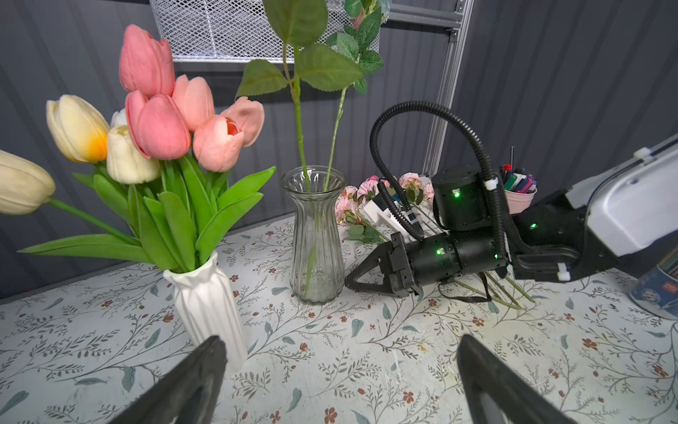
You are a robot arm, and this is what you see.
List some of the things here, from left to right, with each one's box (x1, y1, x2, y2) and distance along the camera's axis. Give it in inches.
1. yellow tulip: [46, 95, 109, 163], 6.7 in
2. white tulip: [107, 125, 161, 184], 7.1 in
3. pink tulip: [119, 24, 174, 98], 6.9 in
4. pink tulip: [126, 90, 191, 160], 6.5 in
5. white ceramic vase: [163, 252, 247, 377], 10.1 in
6. pink tulip: [172, 75, 215, 132], 7.6 in
7. pink tulip: [193, 116, 245, 172], 7.2 in
8. pink tulip: [221, 96, 264, 147], 8.5 in
9. green leafy stem: [236, 0, 383, 192], 6.1 in
10. clear glass vase: [281, 166, 346, 304], 15.3 in

